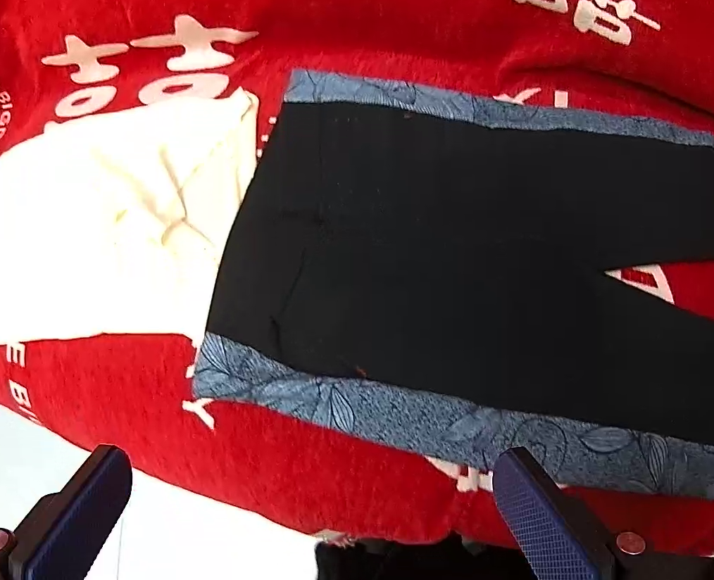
1. Okay, how far behind the surface at (430, 433) does the surface at (389, 110) sit?
The surface at (389, 110) is farther by 4.0 inches.
2. Okay, how far behind the surface at (575, 475) does the surface at (78, 272) sit?
The surface at (78, 272) is farther by 3.3 inches.
3. Okay, how far behind the surface at (382, 415) does the surface at (482, 102) sit?
The surface at (482, 102) is farther by 4.2 inches.
4. Using depth, how far is the surface at (575, 475) from the surface at (67, 1)?
That's roughly 30.8 inches.
5. How far into the scene is the surface at (67, 1), counting from the camera?
The surface at (67, 1) sits about 15.4 inches away.
